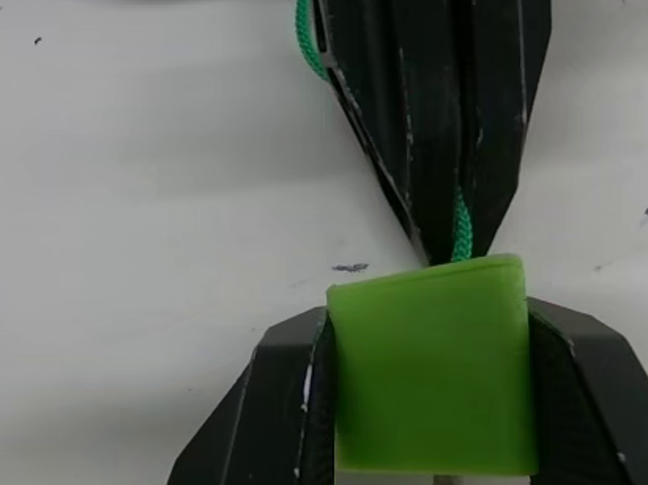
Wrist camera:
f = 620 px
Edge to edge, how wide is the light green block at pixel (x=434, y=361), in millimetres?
The light green block at pixel (x=434, y=361): about 26 millimetres.

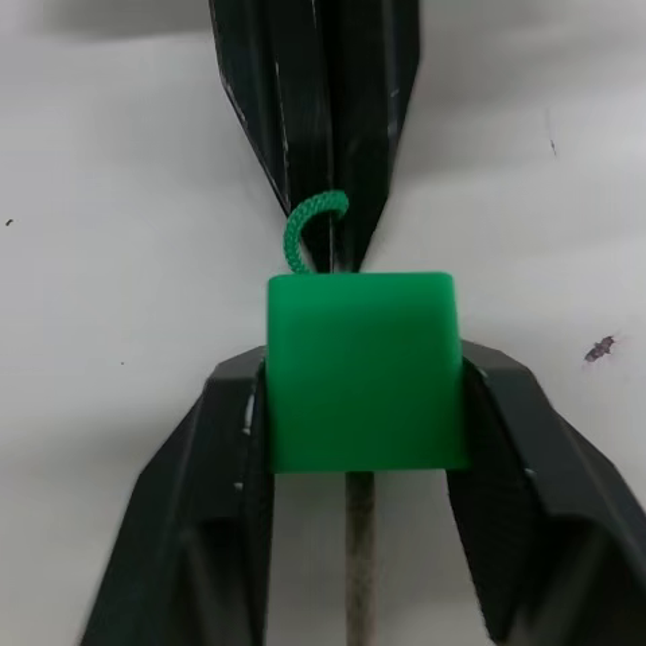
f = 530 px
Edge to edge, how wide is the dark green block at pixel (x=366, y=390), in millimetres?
The dark green block at pixel (x=366, y=390): about 28 millimetres.

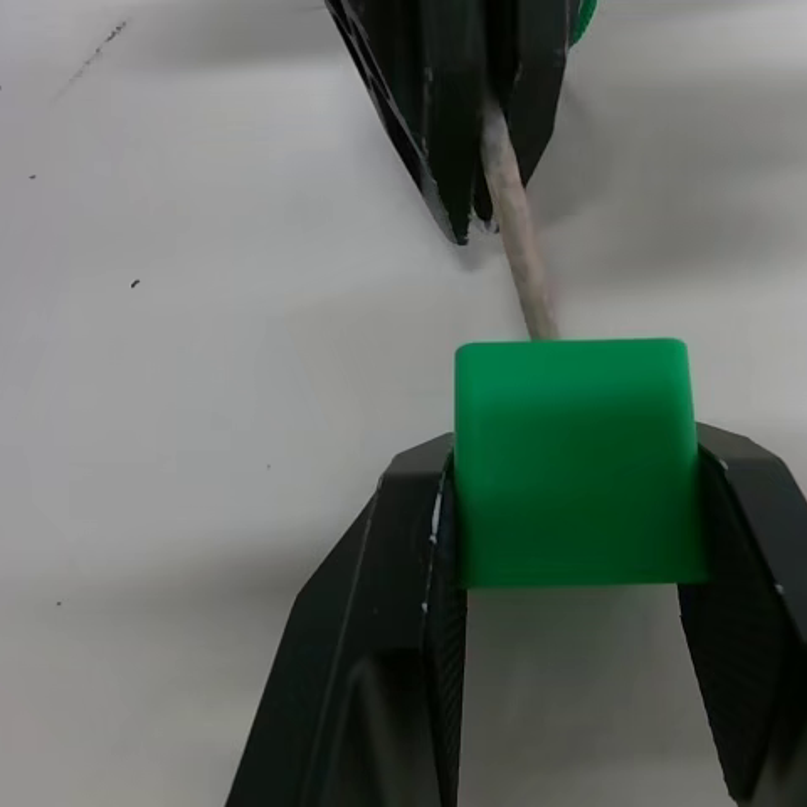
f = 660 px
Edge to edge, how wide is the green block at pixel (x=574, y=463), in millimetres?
The green block at pixel (x=574, y=463): about 28 millimetres.

